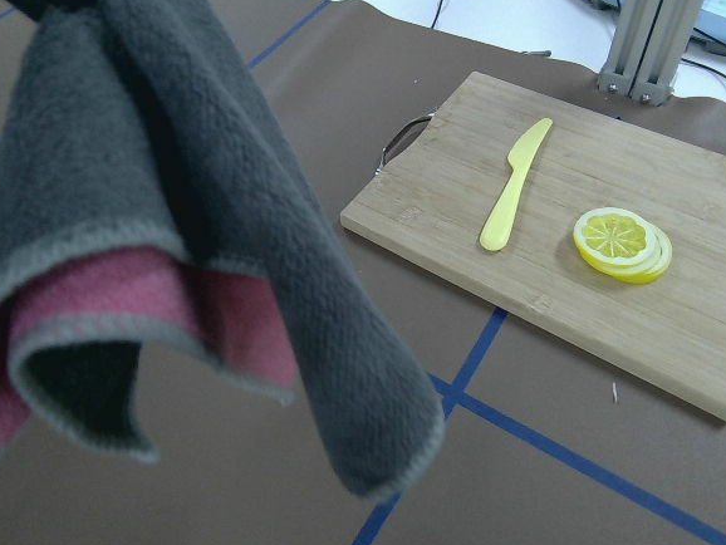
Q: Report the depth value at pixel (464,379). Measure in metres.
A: 0.420 m.
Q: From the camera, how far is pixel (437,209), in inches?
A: 19.7 in.
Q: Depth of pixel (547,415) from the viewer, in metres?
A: 0.400 m.
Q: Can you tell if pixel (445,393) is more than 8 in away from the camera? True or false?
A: True.
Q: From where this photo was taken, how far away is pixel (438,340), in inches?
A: 17.3 in.
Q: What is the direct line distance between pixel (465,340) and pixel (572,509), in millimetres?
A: 133 mm.
